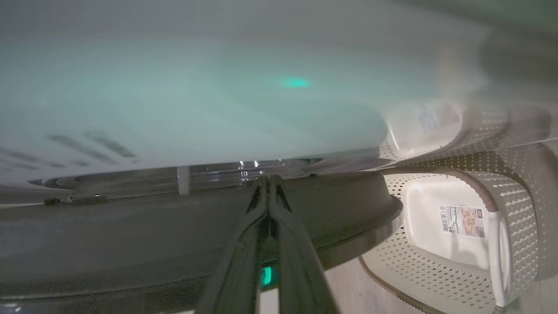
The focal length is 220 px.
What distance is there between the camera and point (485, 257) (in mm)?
349

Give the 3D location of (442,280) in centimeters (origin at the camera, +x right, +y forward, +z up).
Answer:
(33.3, 39.8, -24.5)

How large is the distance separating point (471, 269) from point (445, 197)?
0.458ft

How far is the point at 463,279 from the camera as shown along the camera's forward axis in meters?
0.380

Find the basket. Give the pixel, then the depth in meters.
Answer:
(440,262), 0.432 meters

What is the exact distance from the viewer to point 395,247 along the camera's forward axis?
49.9 centimetres

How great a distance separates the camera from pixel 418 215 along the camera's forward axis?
1.617 feet

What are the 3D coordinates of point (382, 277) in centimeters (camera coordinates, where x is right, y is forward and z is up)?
(22.8, 43.6, -25.5)

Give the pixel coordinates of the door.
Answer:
(130, 235)

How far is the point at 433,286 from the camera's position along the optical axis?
38.9 cm

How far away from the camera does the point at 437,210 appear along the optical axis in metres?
0.445

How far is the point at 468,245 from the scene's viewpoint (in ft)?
1.264

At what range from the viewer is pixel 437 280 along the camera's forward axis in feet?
1.319
